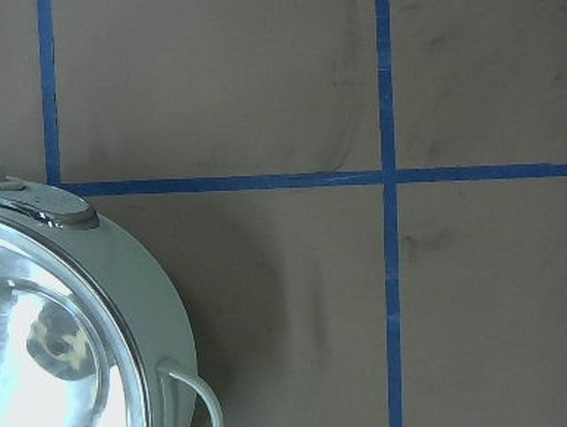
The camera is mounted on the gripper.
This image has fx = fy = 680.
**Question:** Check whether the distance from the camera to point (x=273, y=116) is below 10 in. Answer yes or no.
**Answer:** No.

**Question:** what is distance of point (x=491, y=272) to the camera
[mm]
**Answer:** That's 481 mm.

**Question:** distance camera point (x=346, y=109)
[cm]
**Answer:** It's roughly 48.4 cm from the lens.

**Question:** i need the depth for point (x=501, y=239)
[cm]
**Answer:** 47.9 cm or so.

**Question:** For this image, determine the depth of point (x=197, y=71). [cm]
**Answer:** That's 49.1 cm.

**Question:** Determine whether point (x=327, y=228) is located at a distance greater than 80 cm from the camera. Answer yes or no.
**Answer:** No.

